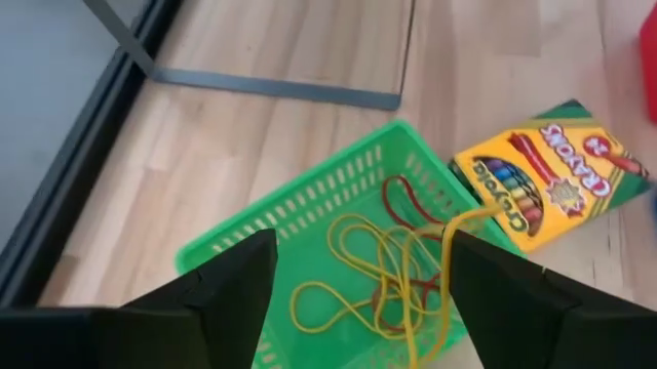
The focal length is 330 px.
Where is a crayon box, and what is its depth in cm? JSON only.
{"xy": [552, 169], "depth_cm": 20.6}
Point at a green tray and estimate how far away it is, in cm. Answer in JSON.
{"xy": [336, 190], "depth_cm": 21.5}
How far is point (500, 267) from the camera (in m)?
0.08
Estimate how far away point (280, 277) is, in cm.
22.2
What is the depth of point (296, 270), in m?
0.22
